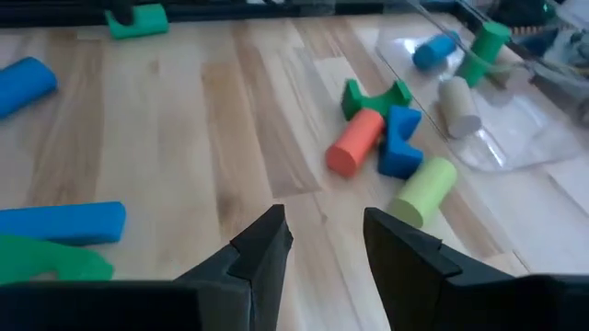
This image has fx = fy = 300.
Question: Is the red cylinder @ [355, 142] left of the robot's gripper in this frame?
Answer: no

Question: Given the location of the red cylinder @ [355, 142], what camera-frame translation (left/right, up/down, forward/back) would bring the light green cylinder @ [424, 188] to it? A rough figure will do.
Answer: left: 2 inches; up: 1 inch; forward: 1 inch

